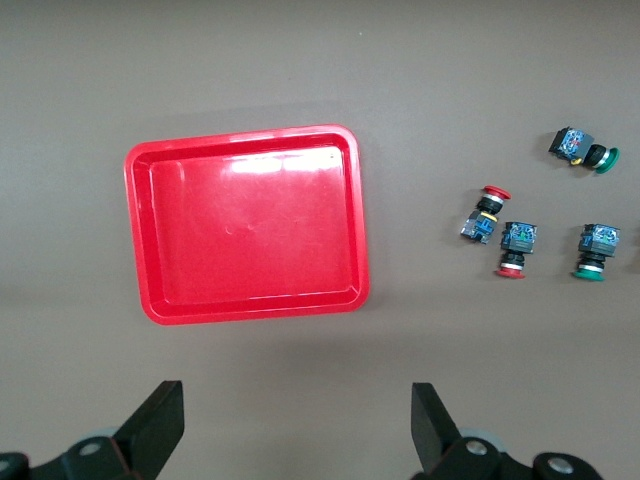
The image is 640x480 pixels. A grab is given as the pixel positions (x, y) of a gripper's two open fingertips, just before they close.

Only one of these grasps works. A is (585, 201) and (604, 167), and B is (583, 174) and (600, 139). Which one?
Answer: B

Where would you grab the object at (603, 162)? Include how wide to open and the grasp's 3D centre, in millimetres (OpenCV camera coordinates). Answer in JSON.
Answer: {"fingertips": [[569, 180], [594, 126]], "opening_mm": 80, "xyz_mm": [362, -127, 538]}

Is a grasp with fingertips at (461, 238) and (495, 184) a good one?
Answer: Yes

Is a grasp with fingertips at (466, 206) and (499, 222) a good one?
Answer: Yes

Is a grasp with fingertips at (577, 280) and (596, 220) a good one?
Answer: Yes

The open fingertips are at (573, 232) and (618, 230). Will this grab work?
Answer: Yes

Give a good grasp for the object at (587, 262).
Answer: [[586, 282], [597, 220]]

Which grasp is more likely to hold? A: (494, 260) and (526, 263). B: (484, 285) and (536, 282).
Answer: A

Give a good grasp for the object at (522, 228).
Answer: [[486, 246], [540, 242]]

